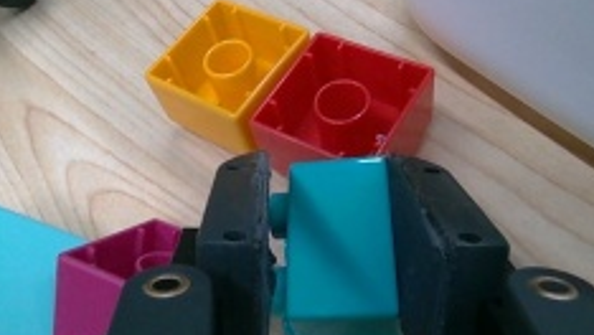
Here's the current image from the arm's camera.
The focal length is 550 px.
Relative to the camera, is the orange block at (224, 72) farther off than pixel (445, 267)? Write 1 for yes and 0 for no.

1

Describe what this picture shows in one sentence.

A black gripper holds a teal toy block above a light wooden surface where yellow-orange, red and magenta toy blocks lie with their hollow sides up.

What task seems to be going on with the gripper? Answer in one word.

Grasping

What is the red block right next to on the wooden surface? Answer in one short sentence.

The red block is right next to a yellow-orange block.

